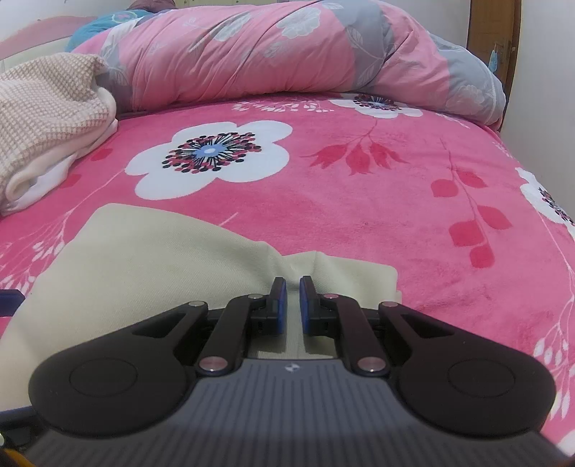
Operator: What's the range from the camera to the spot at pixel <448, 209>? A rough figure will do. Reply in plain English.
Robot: The depth is 11 inches.
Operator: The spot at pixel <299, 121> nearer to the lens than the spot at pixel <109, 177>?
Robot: Nope.
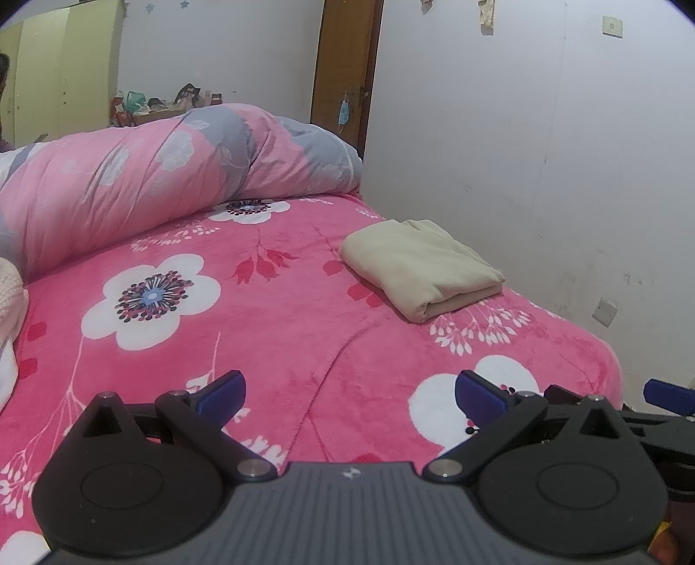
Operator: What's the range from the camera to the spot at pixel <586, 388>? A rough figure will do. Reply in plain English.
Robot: The depth is 14 inches.
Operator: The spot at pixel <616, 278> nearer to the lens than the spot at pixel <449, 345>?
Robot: Nope.
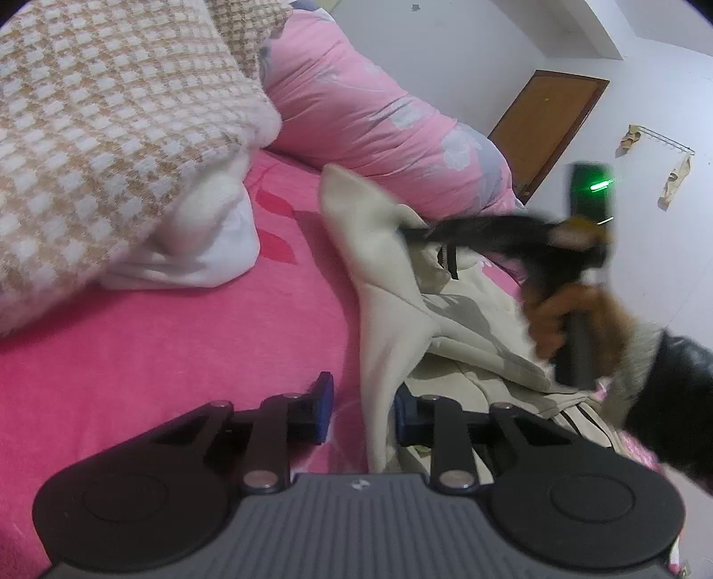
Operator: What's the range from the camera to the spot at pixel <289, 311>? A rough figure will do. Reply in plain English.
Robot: The depth is 8 inches.
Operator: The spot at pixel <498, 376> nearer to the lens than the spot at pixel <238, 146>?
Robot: Nope.
